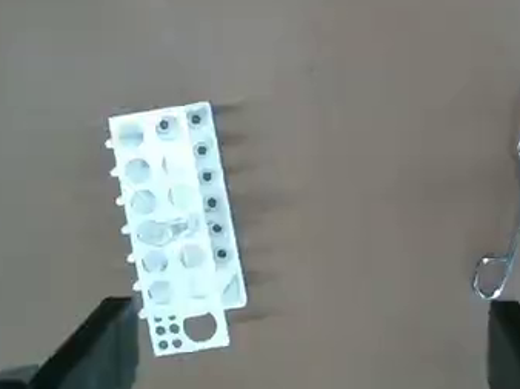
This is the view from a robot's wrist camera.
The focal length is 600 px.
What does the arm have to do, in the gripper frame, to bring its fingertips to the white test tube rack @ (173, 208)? Left 0.156m, then down 0.082m, then forward 0.372m.
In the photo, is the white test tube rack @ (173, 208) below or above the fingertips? Above.
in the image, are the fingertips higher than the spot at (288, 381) Yes.
